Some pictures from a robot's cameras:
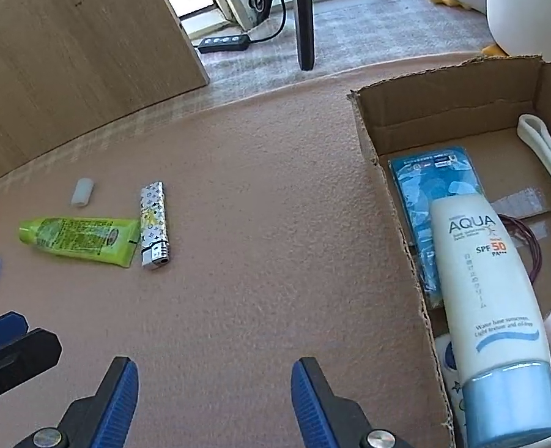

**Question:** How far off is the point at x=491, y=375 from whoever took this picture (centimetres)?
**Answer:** about 12.8 cm

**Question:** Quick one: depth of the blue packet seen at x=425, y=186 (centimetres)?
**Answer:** about 23.8 cm

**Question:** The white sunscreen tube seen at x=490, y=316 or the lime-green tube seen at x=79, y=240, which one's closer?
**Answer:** the white sunscreen tube

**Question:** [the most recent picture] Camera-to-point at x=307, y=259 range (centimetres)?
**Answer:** about 25.2 cm

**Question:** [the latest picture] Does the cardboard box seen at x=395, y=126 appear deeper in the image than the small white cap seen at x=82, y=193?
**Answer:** no

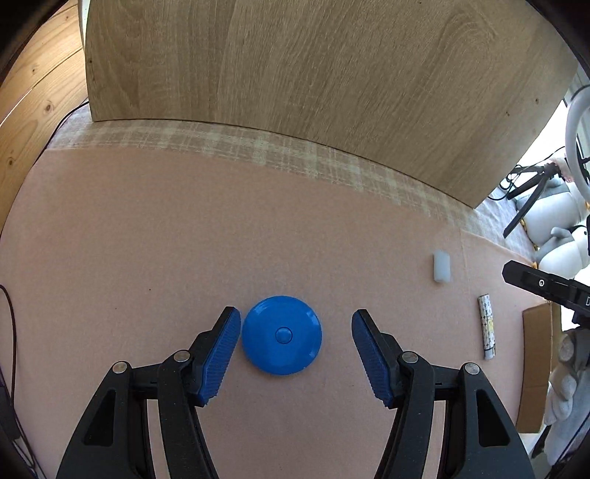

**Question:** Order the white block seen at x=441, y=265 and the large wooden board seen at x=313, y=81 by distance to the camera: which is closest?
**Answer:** the large wooden board

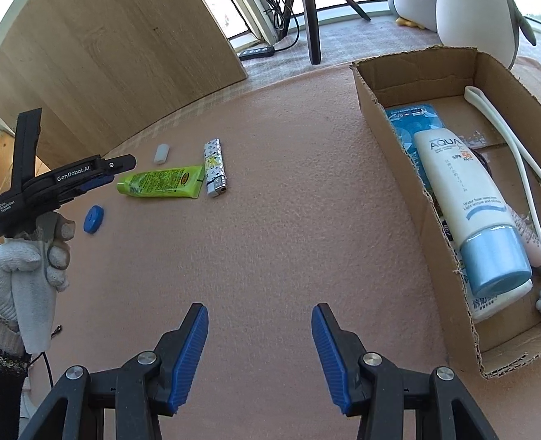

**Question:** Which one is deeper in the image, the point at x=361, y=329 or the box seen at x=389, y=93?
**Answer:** the box seen at x=389, y=93

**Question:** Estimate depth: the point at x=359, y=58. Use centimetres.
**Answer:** about 30.1 cm

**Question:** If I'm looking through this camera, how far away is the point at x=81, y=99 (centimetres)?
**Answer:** about 35.5 cm

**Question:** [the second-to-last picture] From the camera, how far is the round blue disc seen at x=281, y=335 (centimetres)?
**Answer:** about 13.1 cm

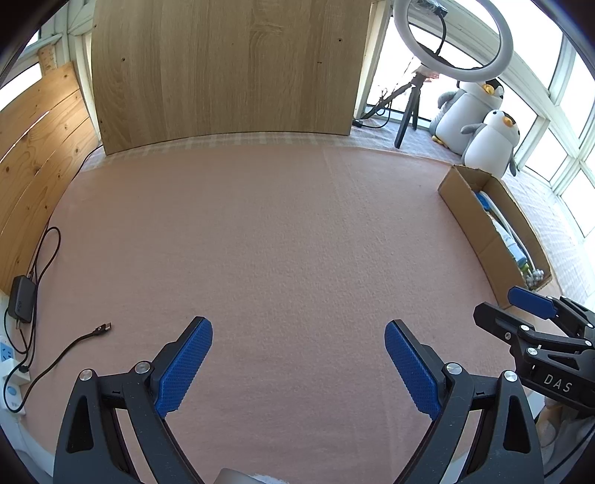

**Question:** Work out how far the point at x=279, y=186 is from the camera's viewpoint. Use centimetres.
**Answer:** about 33.9 cm

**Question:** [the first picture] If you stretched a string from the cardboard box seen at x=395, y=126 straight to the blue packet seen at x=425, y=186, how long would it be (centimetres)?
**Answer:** about 4.9 cm

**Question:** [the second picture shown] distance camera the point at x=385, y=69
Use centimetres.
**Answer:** about 14.3 cm

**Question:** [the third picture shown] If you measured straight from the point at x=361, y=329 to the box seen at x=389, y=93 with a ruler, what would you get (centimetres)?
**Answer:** about 22.6 cm

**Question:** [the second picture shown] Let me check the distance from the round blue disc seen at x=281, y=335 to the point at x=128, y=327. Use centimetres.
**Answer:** about 10.5 cm

